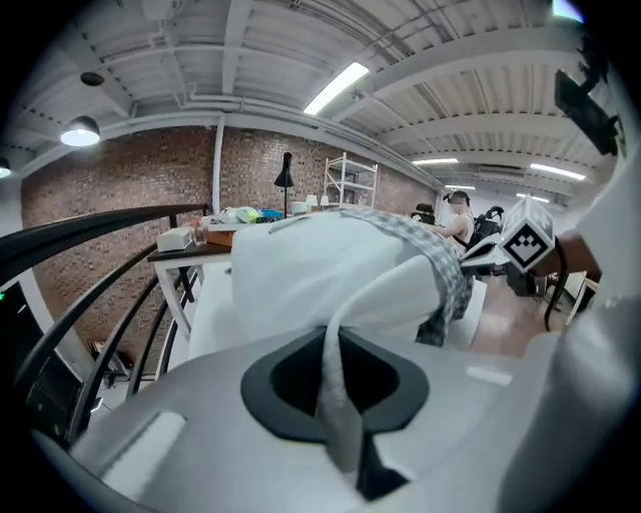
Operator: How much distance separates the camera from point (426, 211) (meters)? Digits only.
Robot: 2.767
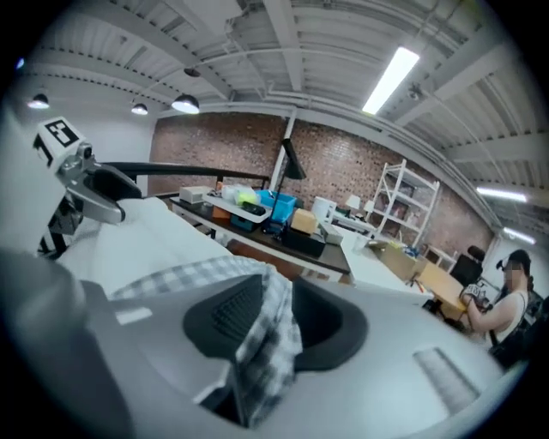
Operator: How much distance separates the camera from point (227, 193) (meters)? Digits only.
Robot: 0.754
